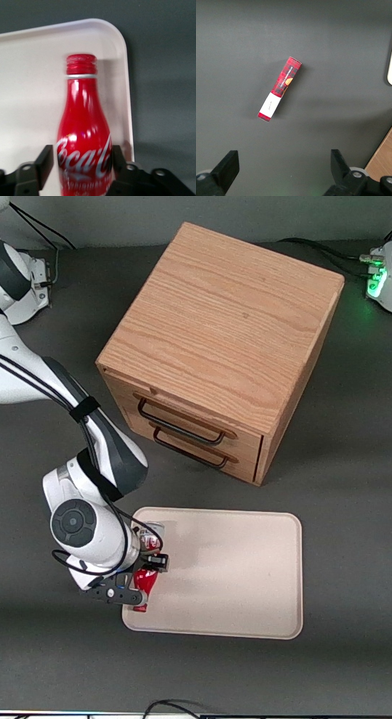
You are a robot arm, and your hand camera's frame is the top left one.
d(point [10, 72], the coke bottle at [84, 134]): 125 mm
the coke bottle at [84, 134] z-depth: 120 mm
point [113, 122] depth from viewpoint: 170 mm
estimated depth of point [47, 99]: 177 mm
lens-to-point [119, 6] distance: 162 mm
depth order point [194, 13] vs point [10, 72] - farther: point [10, 72]
